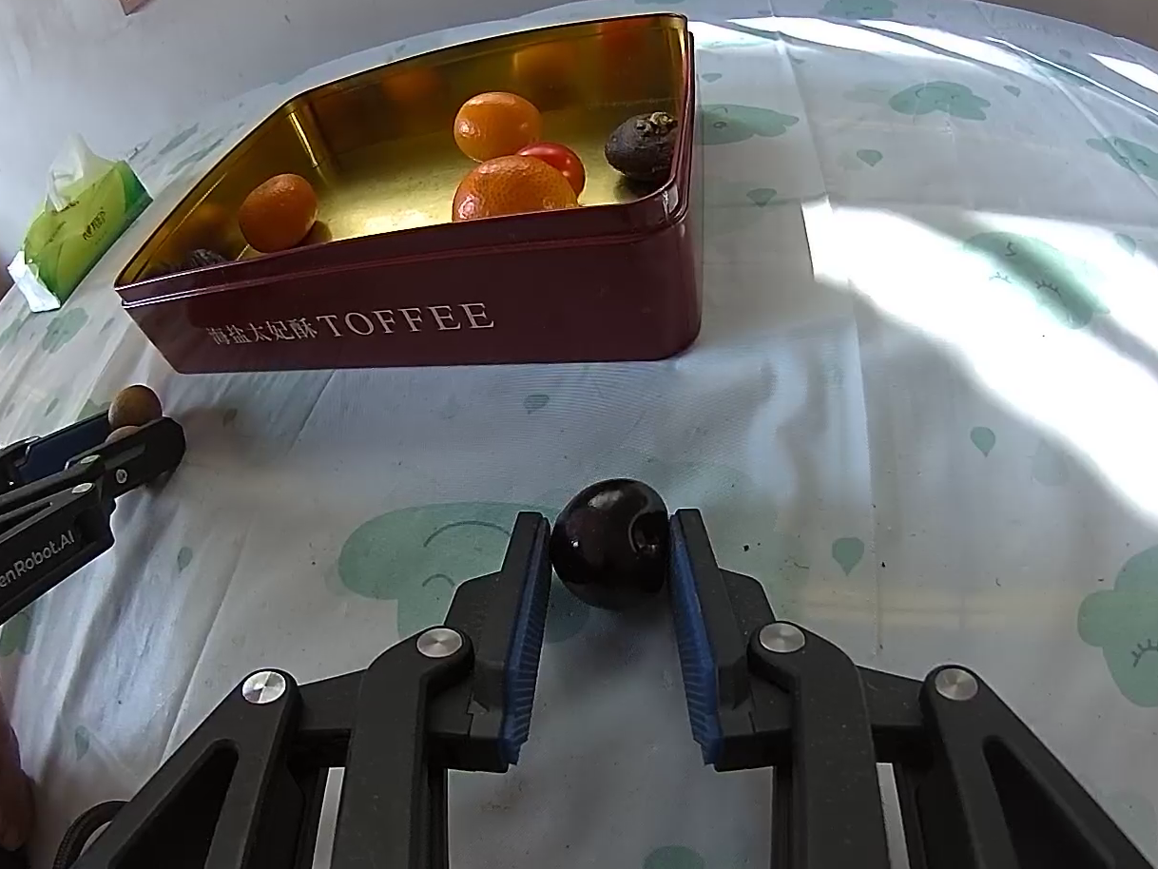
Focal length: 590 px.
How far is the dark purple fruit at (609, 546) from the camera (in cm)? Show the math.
Physical size ≈ 2.6 cm
Edges: (609, 479), (609, 608)
Apparent size = 608 - 479 = 129 px
Distance = focal length * physical size / apparent size = 590 * 2.6 / 129 = 11.9 cm
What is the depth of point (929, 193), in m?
0.193
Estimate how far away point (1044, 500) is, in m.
0.111
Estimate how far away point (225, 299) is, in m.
0.168
